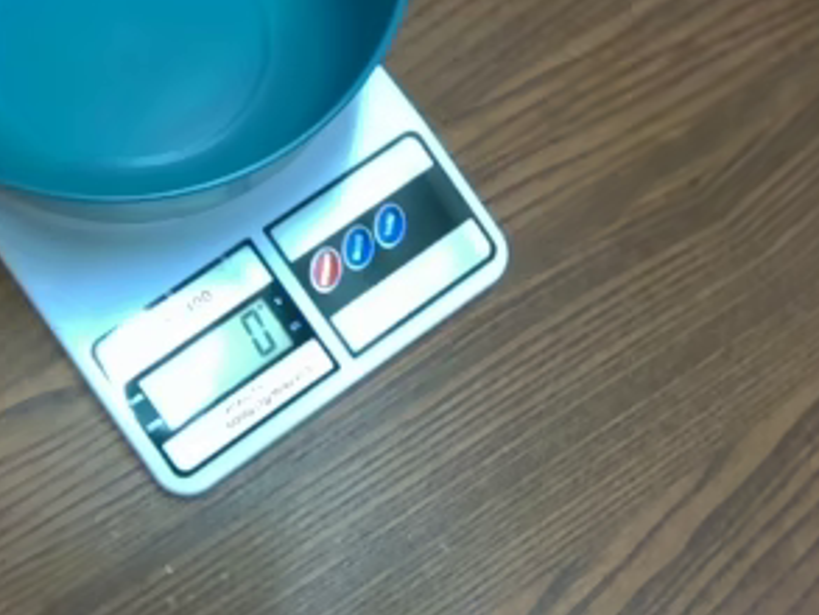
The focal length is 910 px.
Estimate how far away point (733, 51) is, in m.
0.368
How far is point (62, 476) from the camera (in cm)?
32.0
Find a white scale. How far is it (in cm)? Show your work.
Pixel: (233, 306)
Edges: (58, 337), (405, 96)
Apparent size = √((405 - 58)² + (337 - 96)²) = 422 px
Real size ≈ 15.1 cm
Distance = focal length × real size / apparent size = 910 × 15.1 / 422 = 32.6 cm
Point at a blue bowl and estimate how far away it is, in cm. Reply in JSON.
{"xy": [110, 37], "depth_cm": 30.8}
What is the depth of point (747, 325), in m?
0.348
